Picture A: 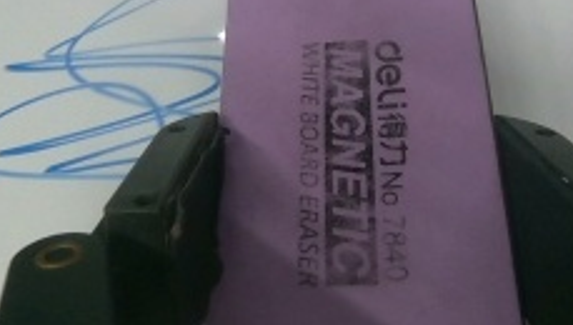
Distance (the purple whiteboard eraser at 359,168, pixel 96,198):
78 millimetres
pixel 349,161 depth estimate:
85 millimetres
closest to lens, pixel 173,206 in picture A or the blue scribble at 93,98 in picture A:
Pixel 173,206 in picture A
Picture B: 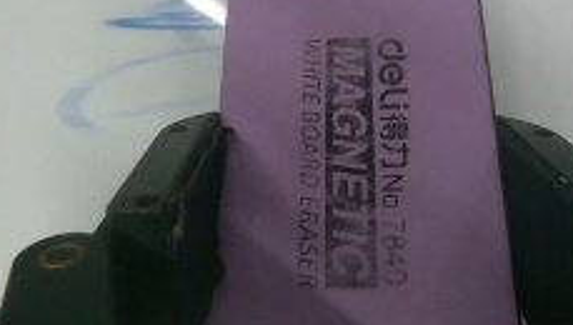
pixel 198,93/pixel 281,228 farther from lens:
Pixel 198,93
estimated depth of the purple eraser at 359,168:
83 millimetres
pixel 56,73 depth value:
143 millimetres
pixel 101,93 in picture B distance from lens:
139 millimetres
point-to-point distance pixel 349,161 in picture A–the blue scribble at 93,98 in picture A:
89 millimetres
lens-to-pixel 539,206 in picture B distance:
75 millimetres
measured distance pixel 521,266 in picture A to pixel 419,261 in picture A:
16 millimetres
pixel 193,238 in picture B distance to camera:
75 millimetres
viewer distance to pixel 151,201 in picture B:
70 millimetres
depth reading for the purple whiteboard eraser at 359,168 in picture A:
84 millimetres
